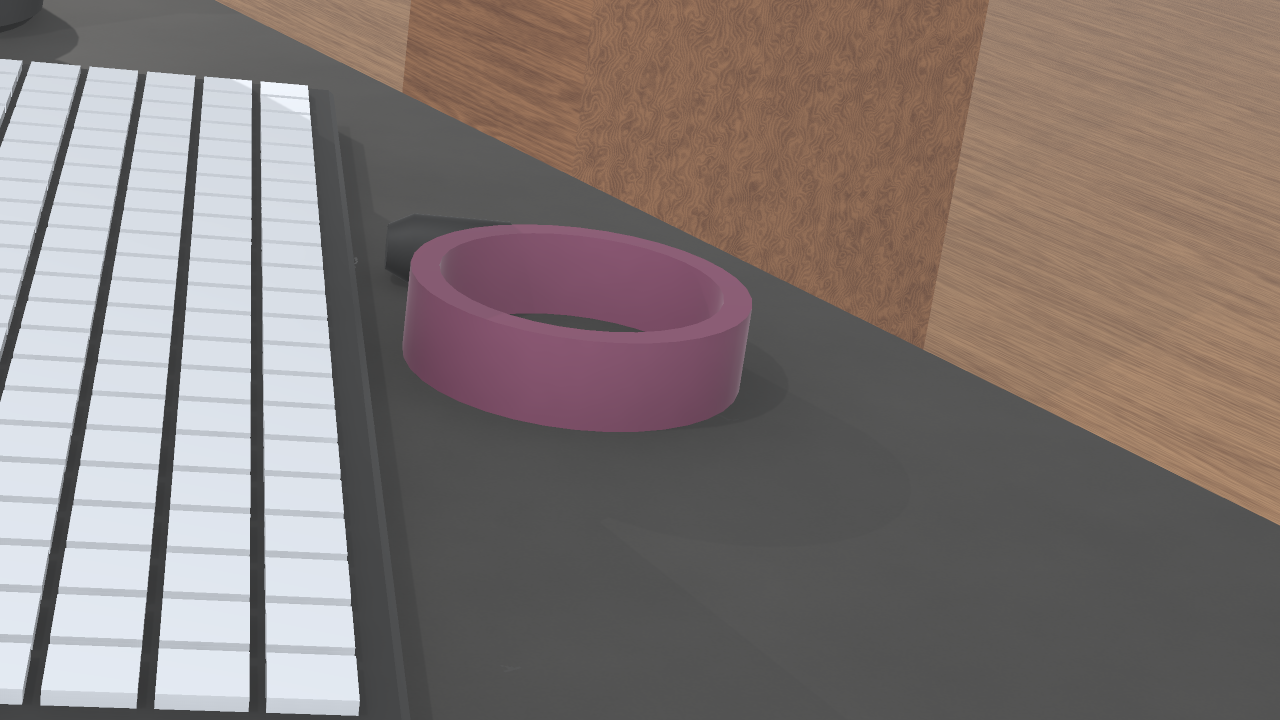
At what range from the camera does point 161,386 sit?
0.51 meters

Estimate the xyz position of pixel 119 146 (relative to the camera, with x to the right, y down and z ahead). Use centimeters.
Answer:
(-15.7, -6.4, 67.8)

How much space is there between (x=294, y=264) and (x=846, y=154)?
4.959 ft

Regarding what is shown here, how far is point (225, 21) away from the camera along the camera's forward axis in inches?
36.00

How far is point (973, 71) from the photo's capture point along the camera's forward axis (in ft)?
7.04

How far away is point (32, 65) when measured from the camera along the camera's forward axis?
2.461 ft

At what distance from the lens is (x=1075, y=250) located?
3.17 m

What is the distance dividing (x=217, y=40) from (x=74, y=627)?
0.52 m

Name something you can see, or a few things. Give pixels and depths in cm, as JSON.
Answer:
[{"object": "keyboard", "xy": [184, 408], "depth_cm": 50.1}]

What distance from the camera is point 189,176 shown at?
669 millimetres

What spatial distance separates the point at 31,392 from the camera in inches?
19.61

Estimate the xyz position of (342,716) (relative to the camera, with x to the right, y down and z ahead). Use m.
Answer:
(-0.052, 0.062, 0.393)

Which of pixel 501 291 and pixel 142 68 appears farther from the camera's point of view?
pixel 142 68

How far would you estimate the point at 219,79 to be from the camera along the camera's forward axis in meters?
0.77

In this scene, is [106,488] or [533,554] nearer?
[106,488]

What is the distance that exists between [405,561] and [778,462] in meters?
0.12

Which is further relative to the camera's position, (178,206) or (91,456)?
(178,206)

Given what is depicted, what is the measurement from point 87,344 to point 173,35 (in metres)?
0.38
